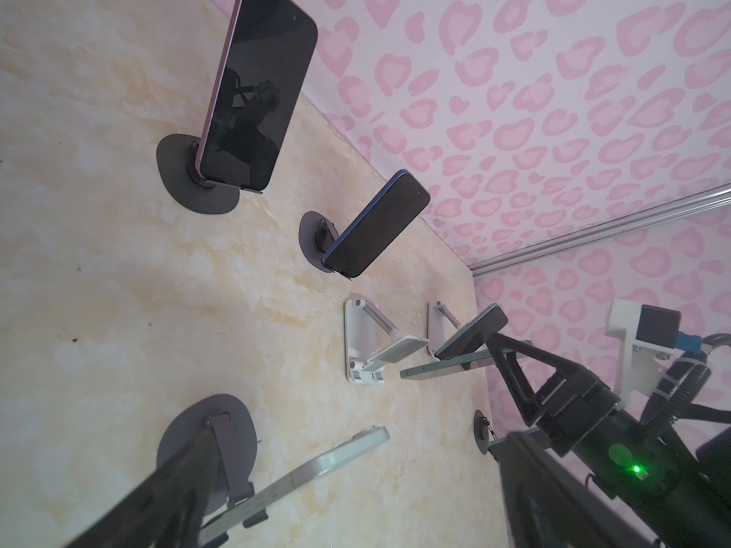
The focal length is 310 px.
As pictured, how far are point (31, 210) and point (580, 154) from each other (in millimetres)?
823

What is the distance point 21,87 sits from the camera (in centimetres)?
22.2

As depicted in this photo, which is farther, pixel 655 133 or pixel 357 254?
pixel 655 133

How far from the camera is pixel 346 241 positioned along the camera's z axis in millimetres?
373

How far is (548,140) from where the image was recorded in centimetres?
61.4

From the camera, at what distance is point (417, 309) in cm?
62.3

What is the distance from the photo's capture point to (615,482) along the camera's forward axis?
25.2 centimetres

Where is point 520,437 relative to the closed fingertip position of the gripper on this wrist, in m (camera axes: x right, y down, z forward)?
(0.047, -0.007, -0.006)

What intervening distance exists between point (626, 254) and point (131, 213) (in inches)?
39.55

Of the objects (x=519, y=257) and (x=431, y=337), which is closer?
(x=431, y=337)

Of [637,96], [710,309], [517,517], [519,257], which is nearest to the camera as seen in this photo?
[517,517]

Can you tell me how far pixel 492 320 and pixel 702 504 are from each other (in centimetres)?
36.7

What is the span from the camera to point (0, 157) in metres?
0.204

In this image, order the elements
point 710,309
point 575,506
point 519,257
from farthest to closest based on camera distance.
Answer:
point 519,257 > point 710,309 > point 575,506

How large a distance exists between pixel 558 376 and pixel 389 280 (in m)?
0.334

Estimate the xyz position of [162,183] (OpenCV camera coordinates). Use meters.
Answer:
(-0.192, -0.080, 0.286)

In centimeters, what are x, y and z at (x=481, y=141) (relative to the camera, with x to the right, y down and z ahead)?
(22.9, -24.5, 61.4)

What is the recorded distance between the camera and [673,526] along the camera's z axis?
0.228 meters

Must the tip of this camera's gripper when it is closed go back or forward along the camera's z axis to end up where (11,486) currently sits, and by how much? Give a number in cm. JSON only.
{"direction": "forward", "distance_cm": 7.9}

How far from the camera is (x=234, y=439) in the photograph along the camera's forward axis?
25.4cm

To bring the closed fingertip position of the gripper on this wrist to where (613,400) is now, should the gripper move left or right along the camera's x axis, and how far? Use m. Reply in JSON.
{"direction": "right", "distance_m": 0.197}

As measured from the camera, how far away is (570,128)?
591 millimetres

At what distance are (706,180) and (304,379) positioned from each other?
0.923 metres

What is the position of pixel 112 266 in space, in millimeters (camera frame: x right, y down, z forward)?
(-201, -6, 239)

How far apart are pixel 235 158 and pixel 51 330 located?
17.7 centimetres

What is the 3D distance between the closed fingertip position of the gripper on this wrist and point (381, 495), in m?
0.384

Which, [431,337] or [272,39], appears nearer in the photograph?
[272,39]
